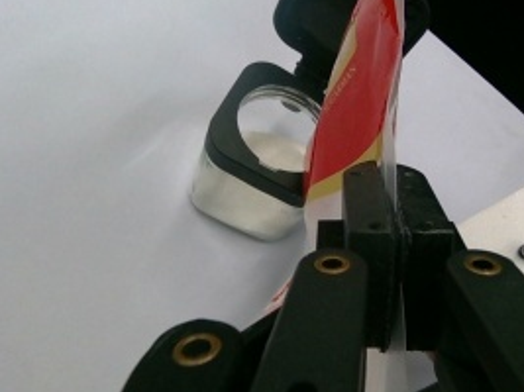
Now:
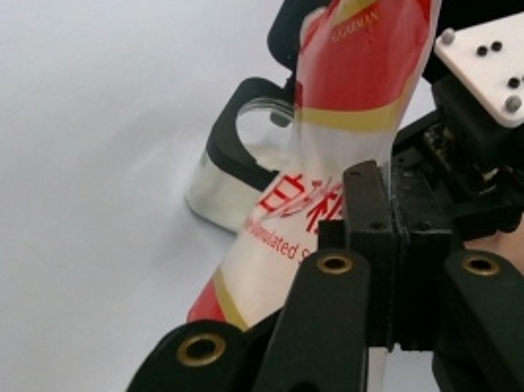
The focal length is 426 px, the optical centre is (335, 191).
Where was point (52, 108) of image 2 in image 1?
[45, 96]
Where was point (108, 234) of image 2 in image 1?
[106, 233]
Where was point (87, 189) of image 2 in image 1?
[83, 184]
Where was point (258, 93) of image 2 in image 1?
[263, 80]
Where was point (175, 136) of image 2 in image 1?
[179, 123]
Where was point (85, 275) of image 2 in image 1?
[81, 279]
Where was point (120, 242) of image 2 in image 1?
[119, 242]
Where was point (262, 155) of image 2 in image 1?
[271, 147]
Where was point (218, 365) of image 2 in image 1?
on the gripper
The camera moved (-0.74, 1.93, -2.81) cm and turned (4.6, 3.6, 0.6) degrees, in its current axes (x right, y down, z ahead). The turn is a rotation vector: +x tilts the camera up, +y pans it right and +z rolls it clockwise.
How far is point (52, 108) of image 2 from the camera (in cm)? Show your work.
Match in image 1: (45, 96)
Lens distortion: small
With the camera's turn undone = (45, 96) rotated by (-4.6, -3.6, -0.6) degrees = (8, 131)
Parallax in x = 8 - 52 = -44 px
Pixels from centre = 8 - 335 = -327 px
Depth = (focal length * move right - pixels from centre * move ahead) / parallax = (426 * (-0.74) - (-327) * (-2.81)) / (-44) = (-315.24 - 918.87) / (-44) = -1234.11 / (-44) = 28.0 cm
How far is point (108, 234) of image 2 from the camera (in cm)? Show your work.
Match in image 1: (106, 233)
Lens distortion: small
With the camera's turn undone = (106, 233) rotated by (-4.6, -3.6, -0.6) degrees = (68, 273)
Parallax in x = 68 - 108 = -40 px
Pixels from centre = 68 - 335 = -267 px
Depth = (focal length * move right - pixels from centre * move ahead) / parallax = (426 * (-0.74) - (-267) * (-2.81)) / (-40) = (-315.24 - 750.27) / (-40) = -1065.51 / (-40) = 26.6 cm
